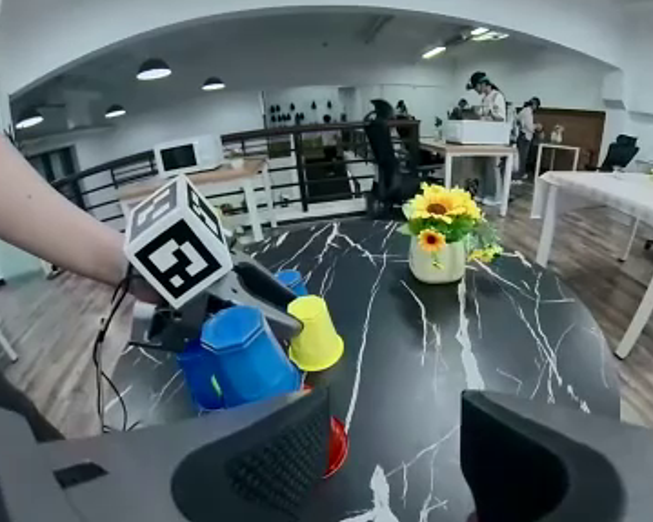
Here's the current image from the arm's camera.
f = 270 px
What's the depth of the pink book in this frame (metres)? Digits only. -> not visible
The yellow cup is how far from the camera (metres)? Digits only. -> 0.3
